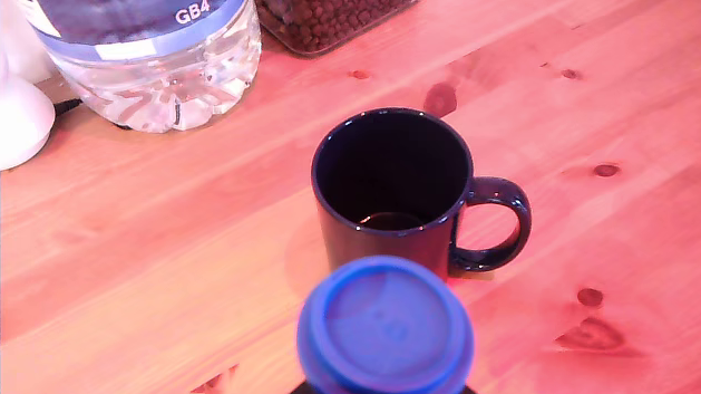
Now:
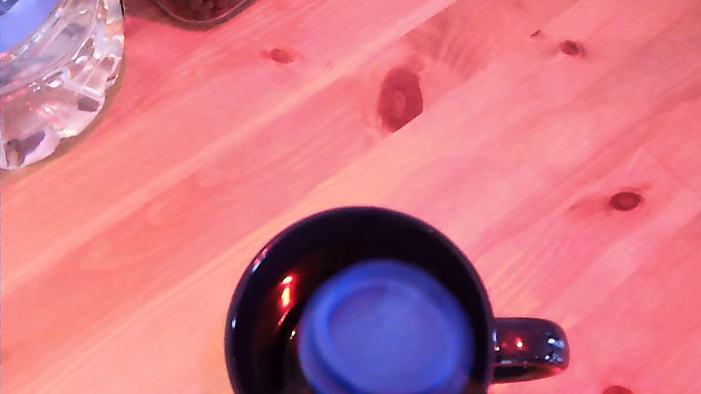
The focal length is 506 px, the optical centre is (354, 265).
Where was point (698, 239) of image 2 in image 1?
[664, 197]
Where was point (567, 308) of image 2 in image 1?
[555, 235]
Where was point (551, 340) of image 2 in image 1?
[516, 198]
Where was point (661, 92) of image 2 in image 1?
[640, 102]
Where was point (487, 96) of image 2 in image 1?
[504, 101]
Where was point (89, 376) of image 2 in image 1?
[213, 251]
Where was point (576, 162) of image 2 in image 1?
[569, 144]
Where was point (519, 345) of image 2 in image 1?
[495, 194]
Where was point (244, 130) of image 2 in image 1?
[330, 116]
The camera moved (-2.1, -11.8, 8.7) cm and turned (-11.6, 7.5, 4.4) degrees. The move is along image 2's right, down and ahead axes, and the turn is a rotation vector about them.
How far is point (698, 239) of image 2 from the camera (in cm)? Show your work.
Match in image 1: (664, 197)
Lens distortion: small
Without the rotation = (664, 197) rotated by (11.6, -7.5, -4.4) degrees = (583, 76)
Shift in y = 76 - 239 = -163 px
Pixels from centre = 76 - 265 = -189 px
Depth = (focal length × move down - pixels from centre × move ahead) / shift = (506 × (-11.8) - (-189) × 8.7) / (-163) = (-5970.8 - (-1644.3)) / (-163) = -4326.5 / (-163) = 26.5 cm
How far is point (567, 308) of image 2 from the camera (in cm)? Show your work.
Match in image 1: (555, 235)
Lens distortion: small
Without the rotation = (555, 235) rotated by (11.6, -7.5, -4.4) degrees = (480, 120)
Shift in y = 120 - 308 = -188 px
Pixels from centre = 120 - 265 = -145 px
Depth = (focal length × move down - pixels from centre × move ahead) / shift = (506 × (-11.8) - (-145) × 8.7) / (-188) = (-5970.8 - (-1261.5)) / (-188) = -4709.3 / (-188) = 25.0 cm
